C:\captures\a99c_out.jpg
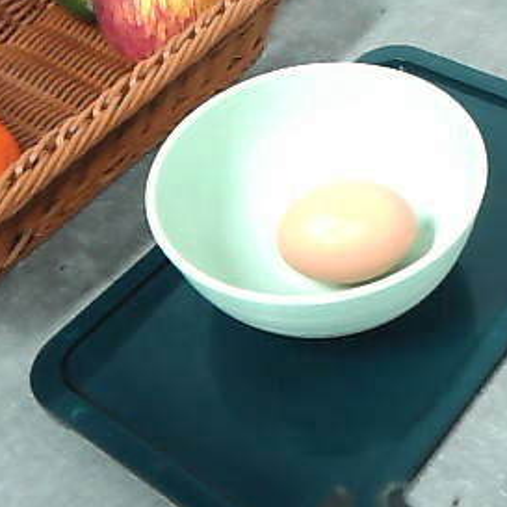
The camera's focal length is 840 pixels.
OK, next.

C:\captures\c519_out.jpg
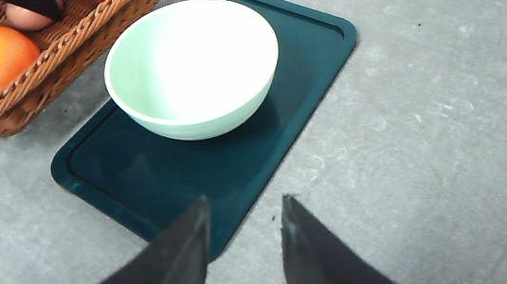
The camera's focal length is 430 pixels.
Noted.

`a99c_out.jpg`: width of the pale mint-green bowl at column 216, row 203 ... 13 cm.
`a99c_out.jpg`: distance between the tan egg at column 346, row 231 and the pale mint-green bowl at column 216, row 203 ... 6 cm.
